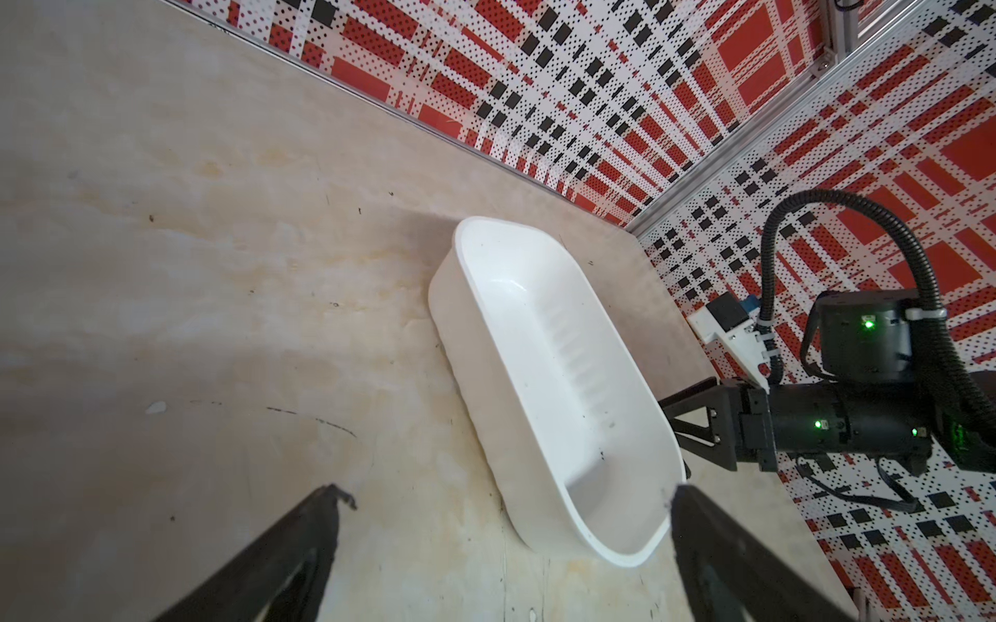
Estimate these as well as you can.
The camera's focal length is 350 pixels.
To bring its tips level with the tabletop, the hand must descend 115 millimetres.
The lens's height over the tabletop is 197 millimetres.
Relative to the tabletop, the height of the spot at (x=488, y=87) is 62 millimetres.
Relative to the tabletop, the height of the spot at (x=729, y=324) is 133 millimetres.
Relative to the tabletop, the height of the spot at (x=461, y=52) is 77 millimetres.
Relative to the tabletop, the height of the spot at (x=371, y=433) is 0 millimetres.
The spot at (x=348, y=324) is 0 millimetres above the tabletop.
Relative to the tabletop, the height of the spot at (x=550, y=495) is 53 millimetres.
